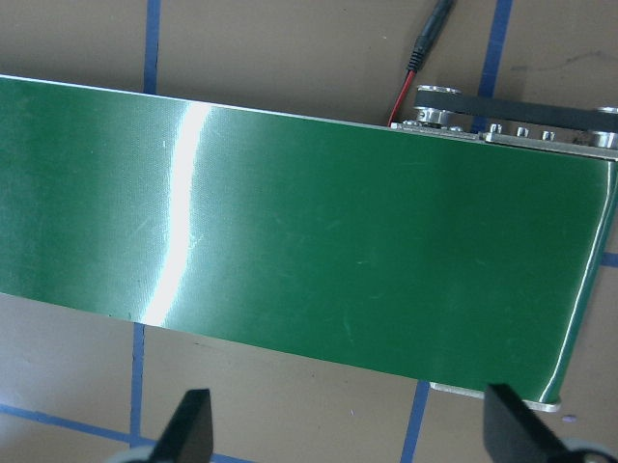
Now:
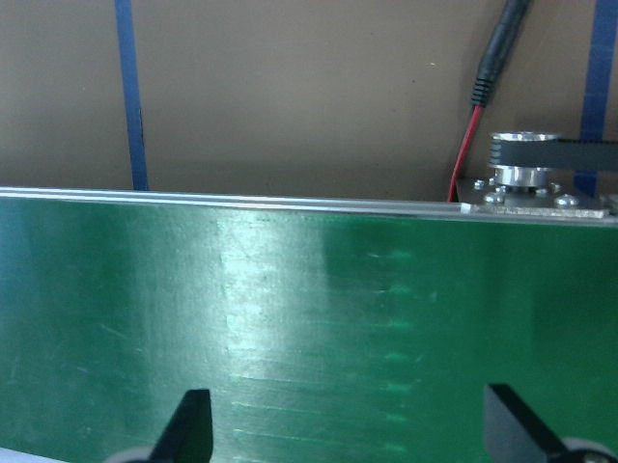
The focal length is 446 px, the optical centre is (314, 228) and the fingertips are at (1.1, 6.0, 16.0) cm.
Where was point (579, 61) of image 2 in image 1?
[481, 50]
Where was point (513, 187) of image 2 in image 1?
[427, 124]
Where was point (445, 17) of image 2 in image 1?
[396, 6]
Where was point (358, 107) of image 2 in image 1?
[329, 62]
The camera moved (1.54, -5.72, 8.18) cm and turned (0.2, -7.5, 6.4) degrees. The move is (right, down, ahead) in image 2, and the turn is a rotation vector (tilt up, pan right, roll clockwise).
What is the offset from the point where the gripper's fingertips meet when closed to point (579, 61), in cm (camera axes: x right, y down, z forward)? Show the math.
Match in image 1: (481, 50)
Lens distortion: small
Corrected for the turn = (481, 50) rotated by (-0.2, 7.5, -6.4) degrees = (528, 20)
Parallax in x = 528 - 579 = -51 px
Pixels from centre = 528 - 314 = 214 px
Depth = (focal length × move right - pixels from centre × move ahead) / parallax = (446 × 1.54 - 214 × 8.18) / (-51) = (686.84 - 1750.52) / (-51) = -1063.68 / (-51) = 20.9 cm
Right of the camera = (x - centre x) × depth / focal length = (579 - 314) × 20.9 / 446 = 12.4 cm
Down from the camera = (y - centre y) × depth / focal length = (61 - 228) × 20.9 / 446 = -7.8 cm
Offset = (right, down, depth) - fingertips = (12.4, -7.8, 20.9) - (1.1, 6.0, 16.0) = (11.3, -13.8, 4.9) cm
Between the fingers? no
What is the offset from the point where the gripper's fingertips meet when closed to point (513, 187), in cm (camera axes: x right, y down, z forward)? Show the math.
Match in image 1: (427, 124)
Lens distortion: small
Corrected for the turn = (427, 124) rotated by (-0.2, 7.5, -6.4) degrees = (478, 106)
Parallax in y = 106 - 187 = -81 px
Pixels from centre = 106 - 228 = -122 px
Depth = (focal length × move down - pixels from centre × move ahead) / parallax = (446 × (-5.72) - (-122) × 8.18) / (-81) = (-2551.12 - (-997.96)) / (-81) = -1553.16 / (-81) = 19.2 cm
Right of the camera = (x - centre x) × depth / focal length = (513 - 314) × 19.2 / 446 = 8.6 cm
Down from the camera = (y - centre y) × depth / focal length = (187 - 228) × 19.2 / 446 = -1.8 cm
Offset = (right, down, depth) - fingertips = (8.6, -1.8, 19.2) - (1.1, 6.0, 16.0) = (7.5, -7.8, 3.2) cm
Between the fingers? no
